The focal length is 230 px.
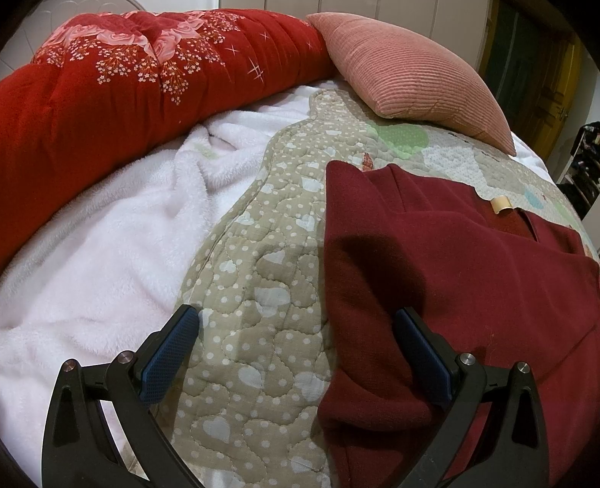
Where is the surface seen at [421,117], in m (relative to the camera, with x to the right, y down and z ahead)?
(0.168, -0.174, 0.259)

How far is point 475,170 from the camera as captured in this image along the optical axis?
23.4 centimetres

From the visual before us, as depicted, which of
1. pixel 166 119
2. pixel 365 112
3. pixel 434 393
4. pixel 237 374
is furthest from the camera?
pixel 365 112

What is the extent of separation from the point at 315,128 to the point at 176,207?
0.543 feet

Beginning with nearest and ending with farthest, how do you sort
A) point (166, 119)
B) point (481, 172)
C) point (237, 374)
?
point (237, 374)
point (166, 119)
point (481, 172)

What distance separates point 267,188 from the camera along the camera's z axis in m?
0.16

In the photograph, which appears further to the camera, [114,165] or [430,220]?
[114,165]

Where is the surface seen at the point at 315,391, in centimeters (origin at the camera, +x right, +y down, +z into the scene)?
(0.7, 6.5, 8.8)

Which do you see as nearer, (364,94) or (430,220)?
(430,220)

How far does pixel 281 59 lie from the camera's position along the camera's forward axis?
27.2 centimetres

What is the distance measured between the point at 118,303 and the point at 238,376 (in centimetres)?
8.4

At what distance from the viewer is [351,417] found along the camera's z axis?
69 millimetres

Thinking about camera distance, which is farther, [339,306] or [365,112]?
[365,112]

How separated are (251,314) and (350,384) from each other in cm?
5.6

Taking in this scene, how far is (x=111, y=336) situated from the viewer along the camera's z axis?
0.09m

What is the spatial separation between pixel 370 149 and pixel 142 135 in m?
0.22

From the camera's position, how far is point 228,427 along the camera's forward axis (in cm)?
7.2

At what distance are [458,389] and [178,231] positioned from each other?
0.519 ft

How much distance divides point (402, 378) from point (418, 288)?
1.75 inches

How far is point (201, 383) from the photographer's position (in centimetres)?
8.2

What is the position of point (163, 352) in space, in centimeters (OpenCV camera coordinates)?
(-4.9, 3.9, 6.8)

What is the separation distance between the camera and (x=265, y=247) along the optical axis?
0.13 m

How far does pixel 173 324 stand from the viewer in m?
0.08
